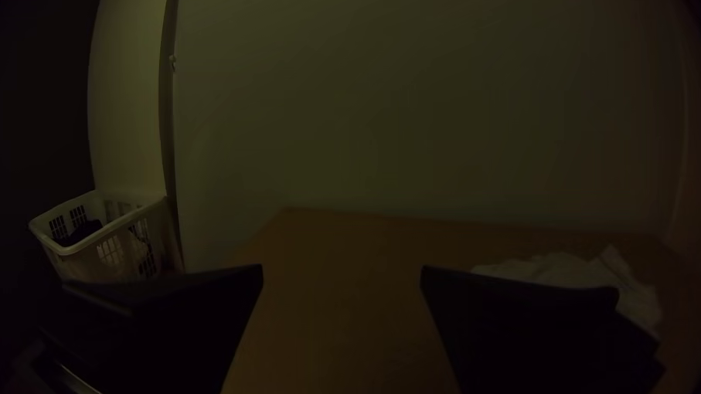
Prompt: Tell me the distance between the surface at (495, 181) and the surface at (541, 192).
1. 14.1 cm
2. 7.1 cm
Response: 1

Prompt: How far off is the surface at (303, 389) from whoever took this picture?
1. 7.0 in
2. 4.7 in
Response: 1

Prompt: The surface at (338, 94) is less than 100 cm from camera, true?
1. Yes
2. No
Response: 1

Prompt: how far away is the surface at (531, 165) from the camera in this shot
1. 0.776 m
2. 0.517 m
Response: 2

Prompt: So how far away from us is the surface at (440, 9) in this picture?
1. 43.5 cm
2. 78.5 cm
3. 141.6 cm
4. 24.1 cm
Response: 1

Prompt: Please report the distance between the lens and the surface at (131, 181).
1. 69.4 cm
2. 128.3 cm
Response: 1

